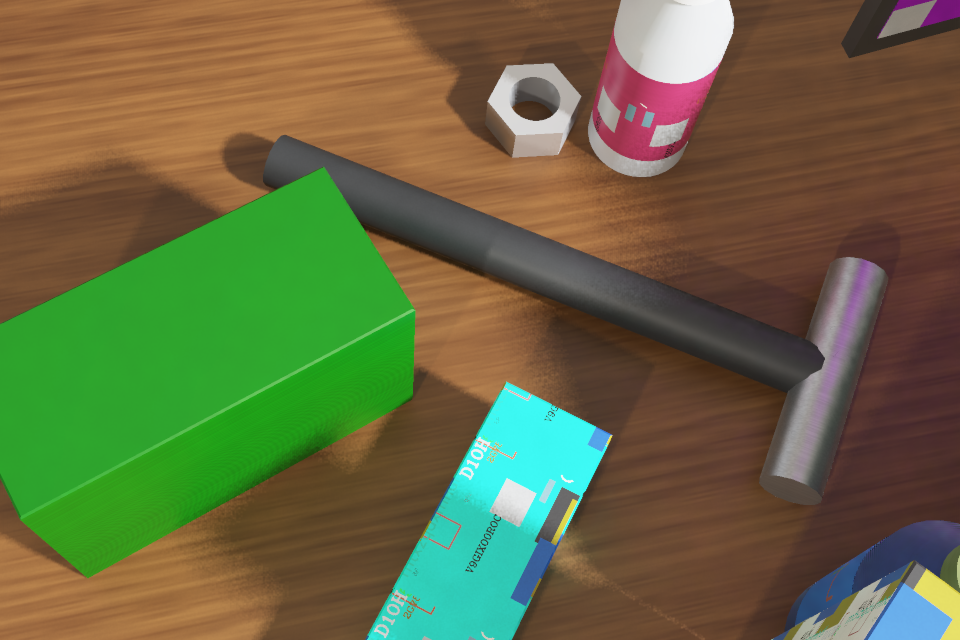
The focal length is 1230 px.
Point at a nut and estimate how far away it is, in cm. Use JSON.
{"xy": [539, 90], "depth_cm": 59.3}
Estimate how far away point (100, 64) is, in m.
0.595
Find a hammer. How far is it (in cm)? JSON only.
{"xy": [643, 306], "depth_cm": 53.6}
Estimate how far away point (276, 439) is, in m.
0.483
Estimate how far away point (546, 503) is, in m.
0.483
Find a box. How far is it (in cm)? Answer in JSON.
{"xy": [199, 372], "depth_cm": 43.3}
